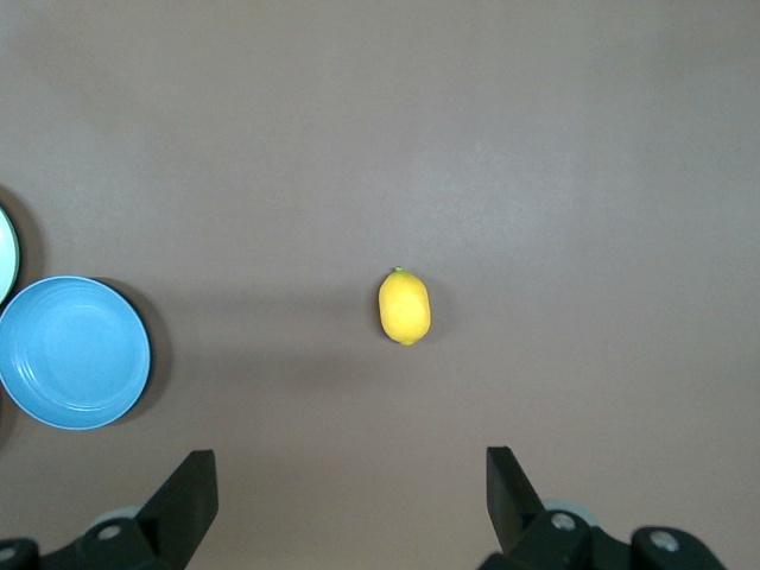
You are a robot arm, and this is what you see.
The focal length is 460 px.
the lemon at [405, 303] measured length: 94 millimetres
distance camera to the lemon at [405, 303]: 534 millimetres
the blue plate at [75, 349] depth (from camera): 593 millimetres
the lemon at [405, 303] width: 57 millimetres
